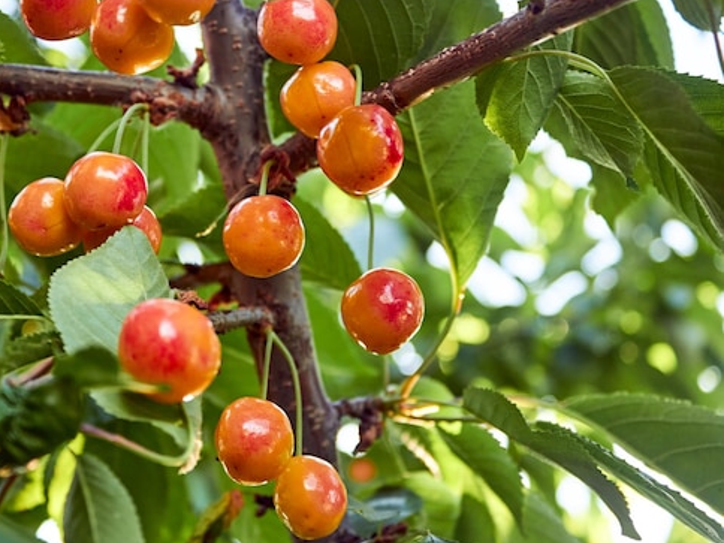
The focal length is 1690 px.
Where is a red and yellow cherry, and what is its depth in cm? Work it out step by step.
Pixel: (169, 349)
Edges: (132, 308), (205, 388)
Size in pixels = sqrt((205 - 132)^2 + (388 - 308)^2) = 108 px
Physical size: about 2.1 cm
Depth = focal length * physical size / size in pixels = 1690 * 2.1 / 108 = 32.9 cm
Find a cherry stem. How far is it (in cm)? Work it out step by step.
Pixel: (2, 207)
Edges: (2, 272), (3, 133)
Size in pixels = sqrt((3 - 2)^2 + (272 - 133)^2) = 139 px
Physical size: about 3.7 cm
Depth = focal length * physical size / size in pixels = 1690 * 3.7 / 139 = 45.0 cm
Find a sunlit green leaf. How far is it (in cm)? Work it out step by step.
Pixel: (453, 175)
Edges: (442, 91), (464, 286)
Size in pixels = sqrt((464 - 442)^2 + (286 - 91)^2) = 196 px
Physical size: about 5.9 cm
Depth = focal length * physical size / size in pixels = 1690 * 5.9 / 196 = 50.9 cm
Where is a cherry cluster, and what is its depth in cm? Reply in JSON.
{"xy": [123, 9], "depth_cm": 42.8}
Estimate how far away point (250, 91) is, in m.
0.474
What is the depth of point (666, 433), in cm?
48.7
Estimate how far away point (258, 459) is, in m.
0.391
